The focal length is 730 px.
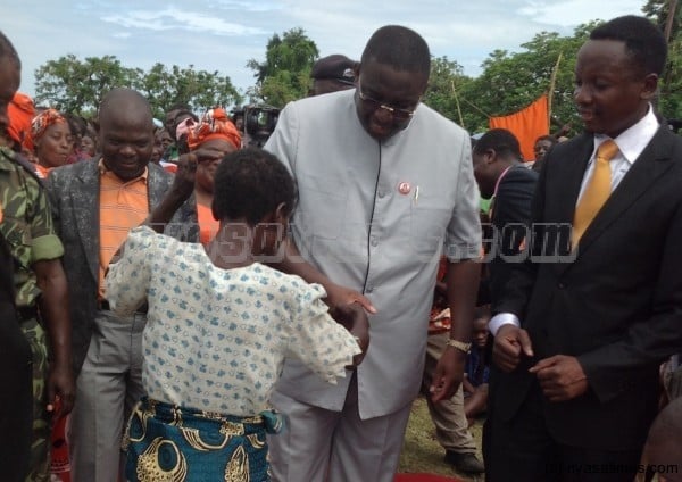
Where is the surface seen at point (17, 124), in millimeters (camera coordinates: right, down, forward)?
(-1225, -441, 2758)

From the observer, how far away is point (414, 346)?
2744 mm

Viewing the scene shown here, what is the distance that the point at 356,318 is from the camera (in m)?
2.29

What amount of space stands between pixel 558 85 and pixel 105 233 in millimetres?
24394

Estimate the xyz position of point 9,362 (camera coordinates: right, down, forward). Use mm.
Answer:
(-973, 356, 2139)

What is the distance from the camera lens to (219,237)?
6.92ft

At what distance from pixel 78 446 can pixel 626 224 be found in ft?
7.50

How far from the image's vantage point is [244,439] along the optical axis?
213 centimetres

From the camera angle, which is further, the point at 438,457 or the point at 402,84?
the point at 438,457

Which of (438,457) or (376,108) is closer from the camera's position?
(376,108)

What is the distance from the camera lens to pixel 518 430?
264 centimetres

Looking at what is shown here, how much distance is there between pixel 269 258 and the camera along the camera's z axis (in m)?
2.31

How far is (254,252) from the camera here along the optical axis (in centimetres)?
212

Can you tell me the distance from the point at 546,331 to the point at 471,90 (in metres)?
28.4

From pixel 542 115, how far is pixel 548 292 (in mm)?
10092

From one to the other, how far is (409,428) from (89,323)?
9.44 ft

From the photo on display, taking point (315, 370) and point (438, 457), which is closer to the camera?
point (315, 370)

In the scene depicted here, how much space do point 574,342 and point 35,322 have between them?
1.86 m

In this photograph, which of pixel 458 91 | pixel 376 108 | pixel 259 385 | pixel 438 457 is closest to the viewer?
pixel 259 385

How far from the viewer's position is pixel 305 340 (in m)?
2.06

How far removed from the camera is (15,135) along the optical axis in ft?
8.73

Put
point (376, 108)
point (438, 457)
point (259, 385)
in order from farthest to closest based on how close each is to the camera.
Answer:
point (438, 457), point (376, 108), point (259, 385)

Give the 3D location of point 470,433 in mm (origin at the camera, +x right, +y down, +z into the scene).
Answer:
(839, 1253, 4734)
